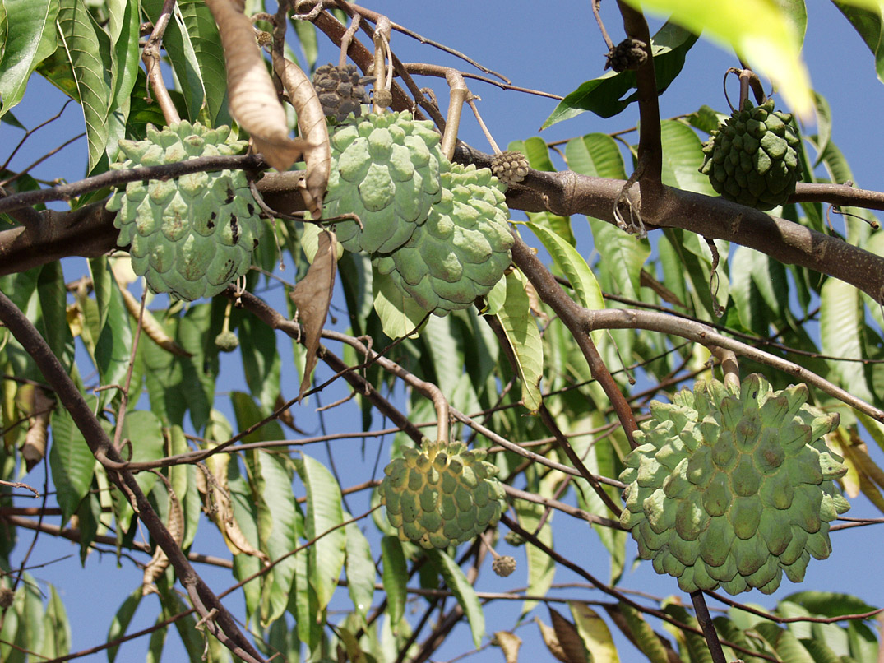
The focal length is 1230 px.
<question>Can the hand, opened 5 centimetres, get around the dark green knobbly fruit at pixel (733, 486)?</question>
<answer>No.</answer>
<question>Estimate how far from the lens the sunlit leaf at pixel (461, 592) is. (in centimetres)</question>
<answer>Approximately 82.8 centimetres.</answer>
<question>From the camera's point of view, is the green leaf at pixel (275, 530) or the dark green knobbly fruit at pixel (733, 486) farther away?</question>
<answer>The green leaf.</answer>
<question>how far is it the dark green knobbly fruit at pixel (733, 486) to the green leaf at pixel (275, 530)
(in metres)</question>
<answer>Approximately 0.414 metres.</answer>
